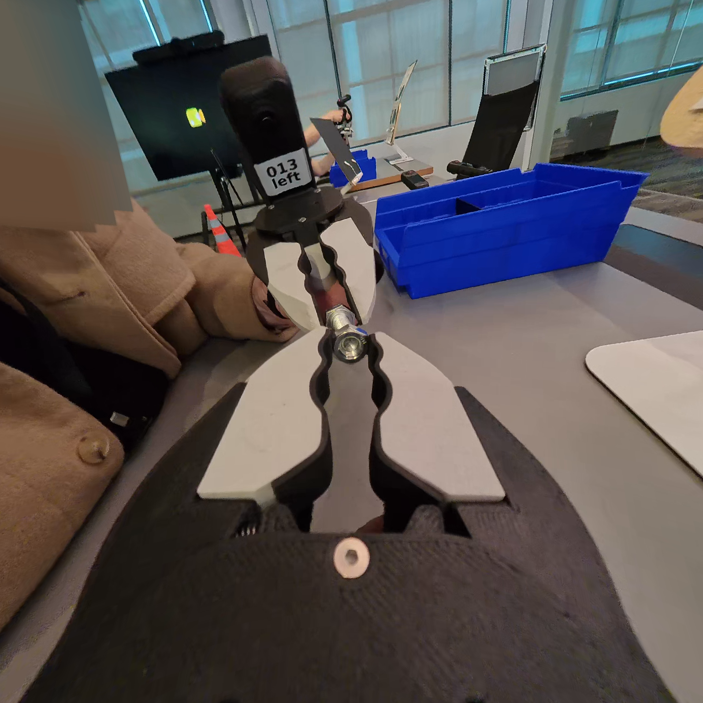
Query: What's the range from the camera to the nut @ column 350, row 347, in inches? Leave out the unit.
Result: 5.4
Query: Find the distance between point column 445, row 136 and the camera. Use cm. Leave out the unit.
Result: 433.0
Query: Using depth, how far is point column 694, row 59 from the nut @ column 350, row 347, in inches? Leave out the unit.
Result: 264.2
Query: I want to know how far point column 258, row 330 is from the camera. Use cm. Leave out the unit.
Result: 36.0
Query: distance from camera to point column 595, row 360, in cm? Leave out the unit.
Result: 25.9
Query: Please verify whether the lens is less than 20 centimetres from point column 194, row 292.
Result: no
